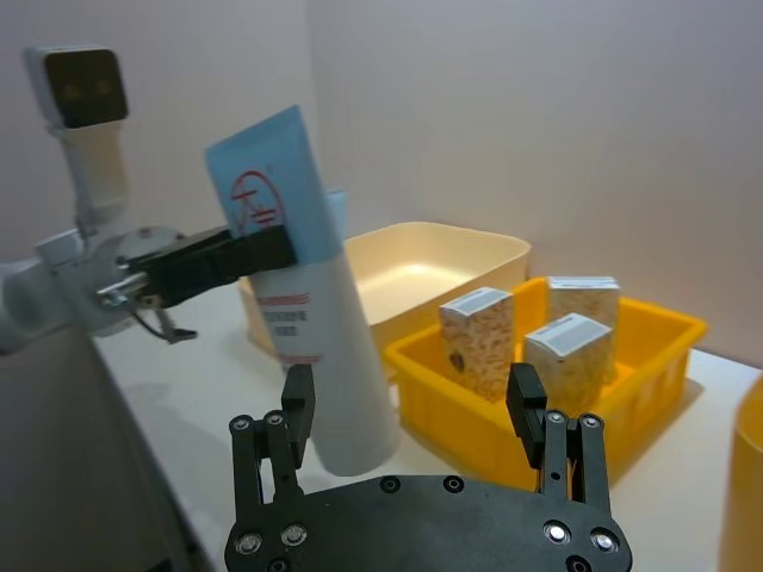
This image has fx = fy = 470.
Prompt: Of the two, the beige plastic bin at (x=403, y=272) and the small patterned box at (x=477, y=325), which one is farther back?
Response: beige plastic bin

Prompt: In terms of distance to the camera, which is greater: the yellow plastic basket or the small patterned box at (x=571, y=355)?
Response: yellow plastic basket

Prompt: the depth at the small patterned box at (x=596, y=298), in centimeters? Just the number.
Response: 42.3

